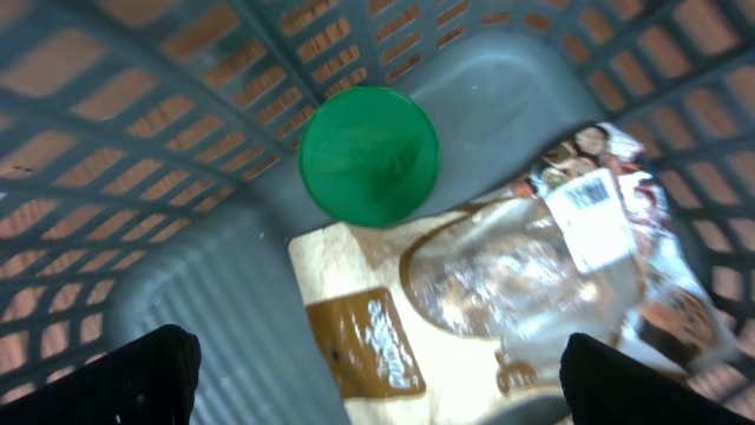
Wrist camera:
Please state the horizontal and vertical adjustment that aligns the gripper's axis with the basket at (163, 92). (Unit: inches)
3.0in left; 2.0in up

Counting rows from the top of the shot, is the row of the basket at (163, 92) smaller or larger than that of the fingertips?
Smaller

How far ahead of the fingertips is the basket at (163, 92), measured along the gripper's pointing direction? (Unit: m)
Approx. 0.071m

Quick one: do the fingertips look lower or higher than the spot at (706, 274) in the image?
Lower

